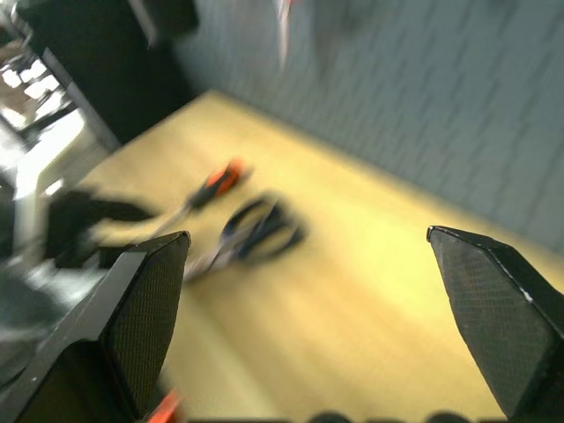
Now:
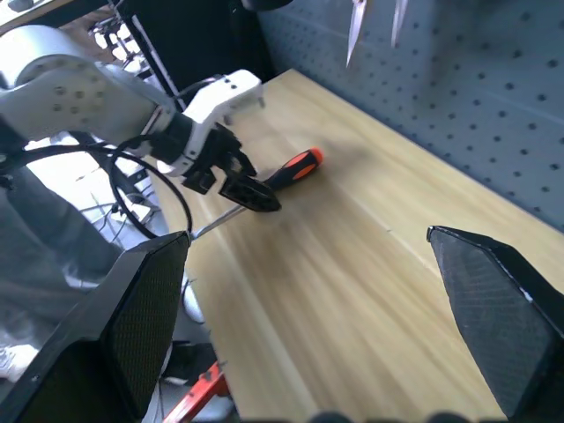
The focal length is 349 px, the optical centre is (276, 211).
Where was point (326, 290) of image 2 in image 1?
[251, 285]
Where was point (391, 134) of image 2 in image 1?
[300, 147]
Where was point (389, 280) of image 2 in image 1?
[305, 268]
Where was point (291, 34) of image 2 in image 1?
[206, 65]
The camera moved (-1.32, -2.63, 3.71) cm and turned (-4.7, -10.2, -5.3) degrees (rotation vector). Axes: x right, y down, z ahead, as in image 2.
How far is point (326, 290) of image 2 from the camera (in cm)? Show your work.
Same point in image 1: (251, 285)
Lens distortion: small
With the camera's turn undone = (251, 285) rotated by (4.7, 10.2, 5.3) degrees = (308, 256)
Shift in y = 256 - 290 = -34 px
Pixels from centre = 256 - 211 = 45 px
Depth = (focal length * move down - pixels from centre * move ahead) / shift = (349 * (-2.63) - 45 * 3.71) / (-34) = (-917.87 - 166.95) / (-34) = -1084.82 / (-34) = 31.9 cm
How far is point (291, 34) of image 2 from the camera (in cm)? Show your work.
Same point in image 1: (206, 65)
Lens distortion: small
With the camera's turn undone = (206, 65) rotated by (4.7, 10.2, 5.3) degrees = (283, 30)
Shift in x = 283 - 291 = -8 px, too small to triangulate
Estimated depth ≈ 56.4 cm
